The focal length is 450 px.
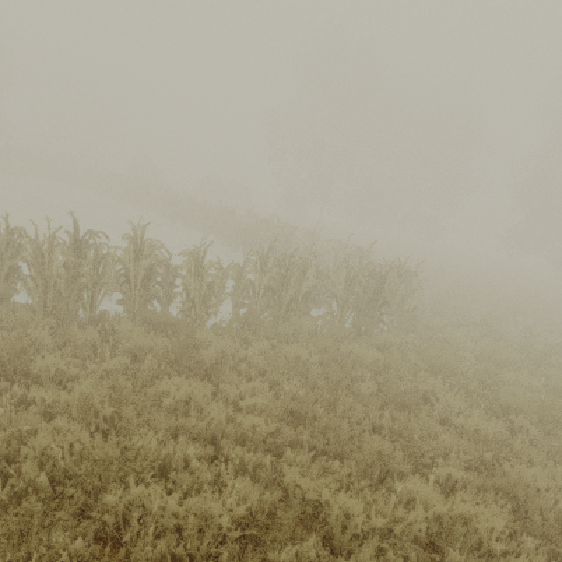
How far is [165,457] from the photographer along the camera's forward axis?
4477 mm

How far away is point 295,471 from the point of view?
169 inches

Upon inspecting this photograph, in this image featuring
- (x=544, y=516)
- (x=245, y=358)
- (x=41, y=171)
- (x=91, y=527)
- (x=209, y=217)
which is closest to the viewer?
(x=91, y=527)

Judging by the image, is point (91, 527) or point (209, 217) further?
point (209, 217)

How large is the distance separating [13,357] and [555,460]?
24.3 ft

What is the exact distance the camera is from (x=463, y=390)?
26.7 ft

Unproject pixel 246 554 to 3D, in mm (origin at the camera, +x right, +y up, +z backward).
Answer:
(-275, -2220, -3467)

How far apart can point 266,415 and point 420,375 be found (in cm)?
414

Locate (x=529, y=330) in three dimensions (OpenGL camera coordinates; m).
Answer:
(8.33, -1.70, -14.78)

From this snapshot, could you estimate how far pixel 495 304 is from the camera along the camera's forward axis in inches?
749

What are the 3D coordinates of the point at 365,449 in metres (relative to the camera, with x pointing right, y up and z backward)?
(0.97, -1.94, -4.98)

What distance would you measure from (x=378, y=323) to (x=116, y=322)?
20.8ft

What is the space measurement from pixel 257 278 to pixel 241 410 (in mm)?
4282

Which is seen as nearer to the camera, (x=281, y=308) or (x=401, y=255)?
(x=281, y=308)

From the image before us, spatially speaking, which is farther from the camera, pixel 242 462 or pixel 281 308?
pixel 281 308

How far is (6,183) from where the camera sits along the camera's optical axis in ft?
99.1

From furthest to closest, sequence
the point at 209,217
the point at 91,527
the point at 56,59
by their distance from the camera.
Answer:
the point at 56,59 > the point at 209,217 > the point at 91,527

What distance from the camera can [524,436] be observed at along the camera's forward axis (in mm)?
6801
